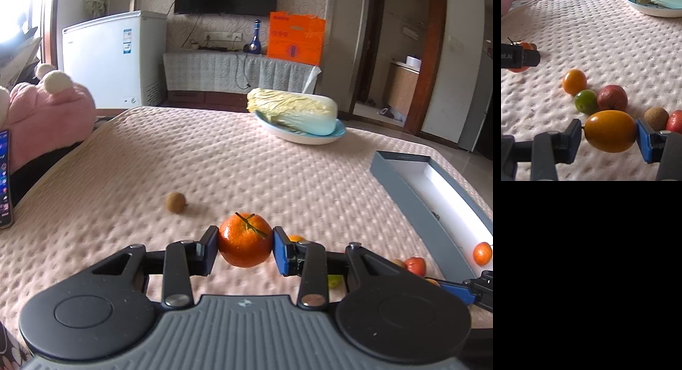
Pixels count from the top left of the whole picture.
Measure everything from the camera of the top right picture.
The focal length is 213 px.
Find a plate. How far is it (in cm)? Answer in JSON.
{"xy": [667, 11], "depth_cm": 42.0}
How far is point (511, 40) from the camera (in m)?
0.424
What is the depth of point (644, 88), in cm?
26.9
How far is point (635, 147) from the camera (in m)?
0.197
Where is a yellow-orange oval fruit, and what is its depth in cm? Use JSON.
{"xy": [610, 131], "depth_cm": 12.3}
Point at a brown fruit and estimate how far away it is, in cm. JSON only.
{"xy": [656, 118], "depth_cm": 20.3}
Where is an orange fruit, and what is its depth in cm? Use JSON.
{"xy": [574, 81], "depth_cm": 25.9}
